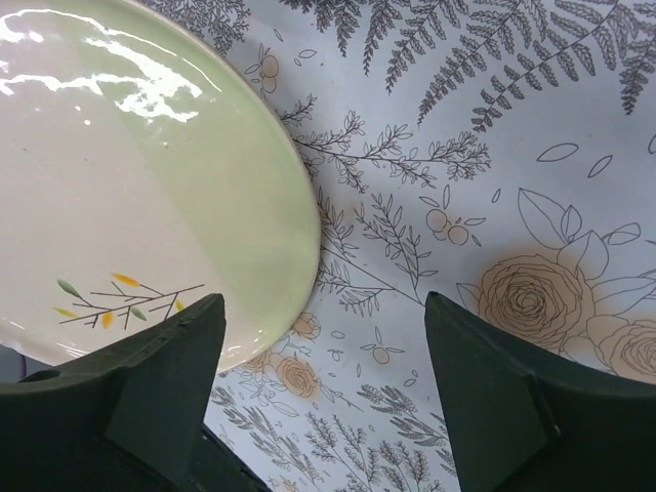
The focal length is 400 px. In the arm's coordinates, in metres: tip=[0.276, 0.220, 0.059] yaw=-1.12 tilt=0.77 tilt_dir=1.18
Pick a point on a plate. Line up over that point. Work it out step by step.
Plate: pixel (156, 189)
Where the gripper would land: (381, 264)
Offset right in the picture ≈ -0.093 m
Offset up in the picture ≈ 0.034 m
Picture right, in the arm's axes = (cos(yaw), sin(yaw)) = (cos(-1.12), sin(-1.12)) = (0.436, -0.900)
Picture up, in the arm's axes = (-sin(yaw), cos(yaw)) = (0.900, 0.436)
Move = offset right · picture right + offset up · picture up = -0.093 · (0.436, -0.900) + 0.034 · (0.900, 0.436) = (-0.010, 0.099) m
New position = tip + move = (0.276, 0.220) + (-0.010, 0.099) = (0.266, 0.319) m
Distance to move = √((-0.010)² + 0.099²) = 0.100 m
Lined up before moving (within 0.02 m)? 0.100 ≥ 0.02, so no
